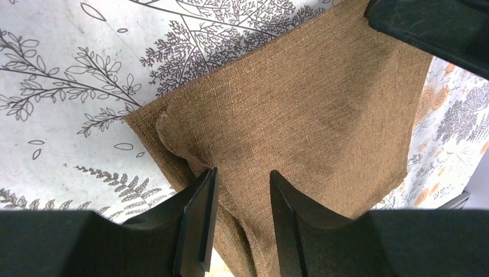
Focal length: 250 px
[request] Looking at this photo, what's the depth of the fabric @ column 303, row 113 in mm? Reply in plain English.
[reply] The range from the camera to the fabric @ column 303, row 113 is 171 mm.
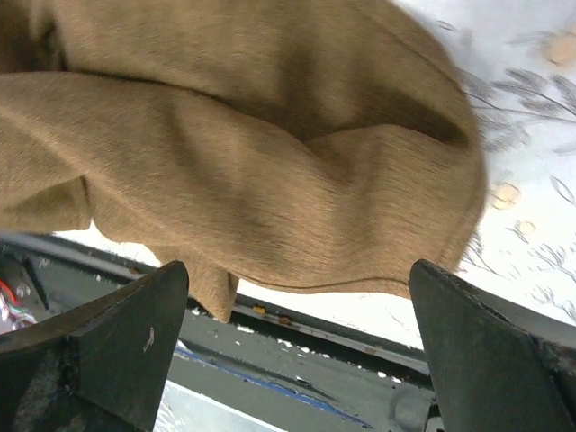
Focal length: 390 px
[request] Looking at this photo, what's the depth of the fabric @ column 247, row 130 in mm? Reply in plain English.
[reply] The range from the camera to the fabric @ column 247, row 130 is 176 mm.
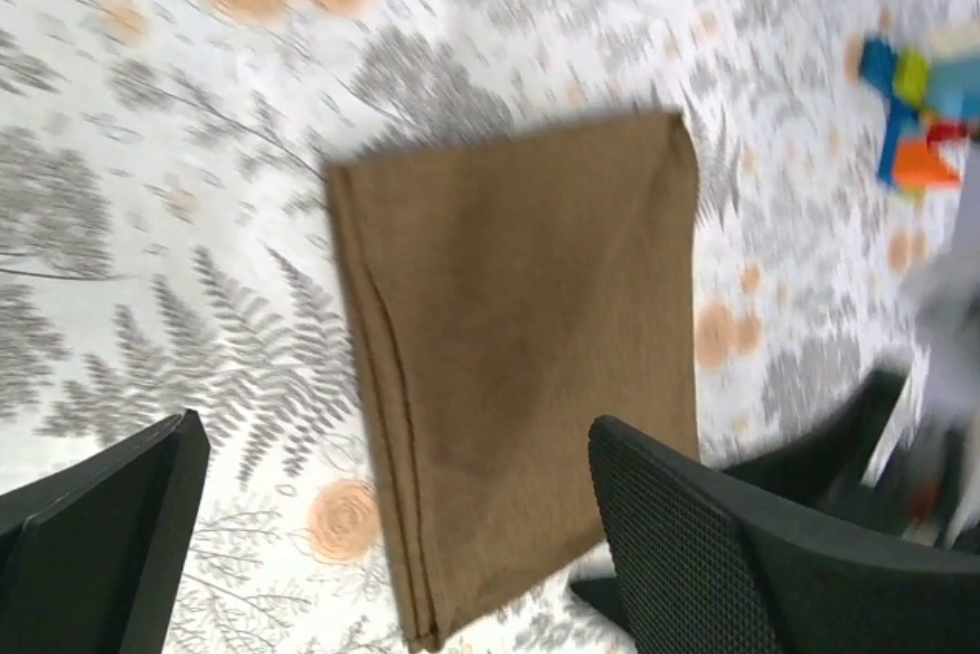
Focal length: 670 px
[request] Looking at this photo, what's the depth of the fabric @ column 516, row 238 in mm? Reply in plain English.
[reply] The range from the camera to the fabric @ column 516, row 238 is 334 mm.
